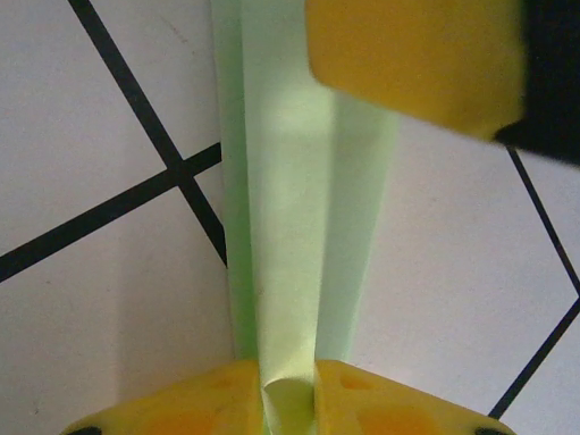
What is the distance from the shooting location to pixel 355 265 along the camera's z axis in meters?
0.11

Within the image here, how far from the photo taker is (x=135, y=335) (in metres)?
0.09

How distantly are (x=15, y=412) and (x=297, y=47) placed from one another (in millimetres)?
92

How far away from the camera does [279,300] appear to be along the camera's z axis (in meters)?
0.10

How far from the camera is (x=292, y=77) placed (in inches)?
3.98

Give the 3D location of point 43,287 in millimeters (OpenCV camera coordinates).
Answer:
(-44, 13, 79)

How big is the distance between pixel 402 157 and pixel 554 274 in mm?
70

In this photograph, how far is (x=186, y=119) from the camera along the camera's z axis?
96mm

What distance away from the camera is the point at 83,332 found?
0.267 feet

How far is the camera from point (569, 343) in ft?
0.48

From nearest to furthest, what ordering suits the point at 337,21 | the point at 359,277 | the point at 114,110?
1. the point at 337,21
2. the point at 114,110
3. the point at 359,277

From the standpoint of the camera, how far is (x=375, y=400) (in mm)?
72

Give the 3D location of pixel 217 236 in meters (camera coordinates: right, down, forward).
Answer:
(-0.016, 0.004, 0.096)

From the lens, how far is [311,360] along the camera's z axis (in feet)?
0.32

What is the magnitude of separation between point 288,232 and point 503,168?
0.09m

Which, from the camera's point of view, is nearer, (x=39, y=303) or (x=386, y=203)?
(x=39, y=303)

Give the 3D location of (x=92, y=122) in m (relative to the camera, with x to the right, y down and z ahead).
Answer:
(-0.039, -0.019, 0.087)

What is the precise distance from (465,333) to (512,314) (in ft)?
0.07

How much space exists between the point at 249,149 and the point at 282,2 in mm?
39

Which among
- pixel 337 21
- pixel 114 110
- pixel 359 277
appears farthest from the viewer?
pixel 359 277

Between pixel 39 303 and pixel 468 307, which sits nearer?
pixel 39 303

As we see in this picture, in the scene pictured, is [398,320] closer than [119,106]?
No

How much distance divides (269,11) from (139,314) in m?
0.07
